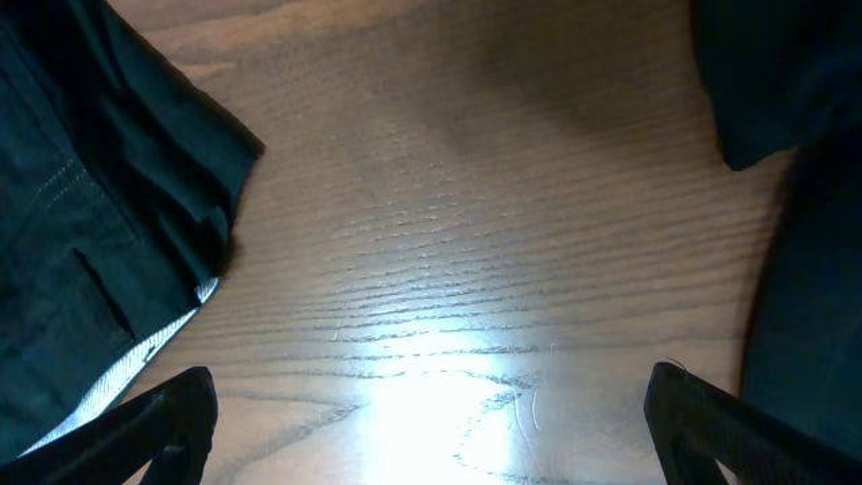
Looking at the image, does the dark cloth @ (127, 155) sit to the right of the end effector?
no
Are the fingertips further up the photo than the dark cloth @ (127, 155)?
no
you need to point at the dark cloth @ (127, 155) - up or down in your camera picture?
up
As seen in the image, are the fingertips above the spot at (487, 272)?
no
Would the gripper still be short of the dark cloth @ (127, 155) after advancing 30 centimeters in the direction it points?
no
